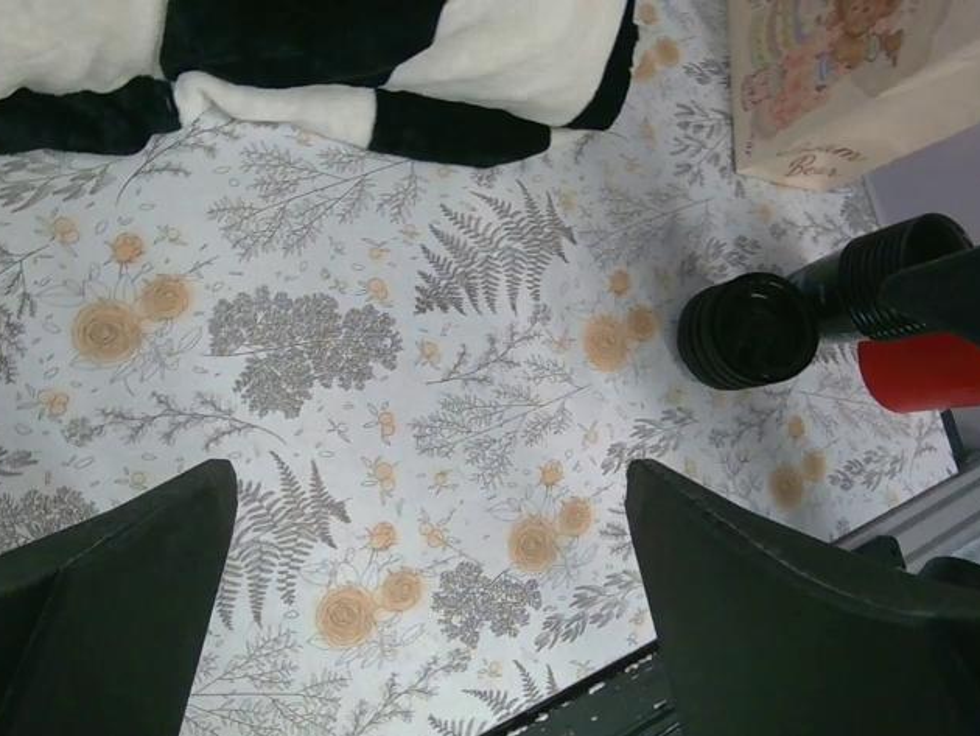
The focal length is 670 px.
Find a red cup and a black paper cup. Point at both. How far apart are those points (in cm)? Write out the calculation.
Red cup: at (927, 372), depth ≈ 60.0 cm
Black paper cup: at (749, 338), depth ≈ 53.6 cm
Difference across the image ≈ 19.5 cm
Depth difference = 60.0 − 53.6 = 6.4 cm
Straight-line distance = √(difference across the image² + depth difference²) = √(19.5² + 6.4²) = 20.5 cm
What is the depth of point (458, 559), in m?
0.479
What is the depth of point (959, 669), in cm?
5.5
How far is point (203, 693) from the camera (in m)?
0.408
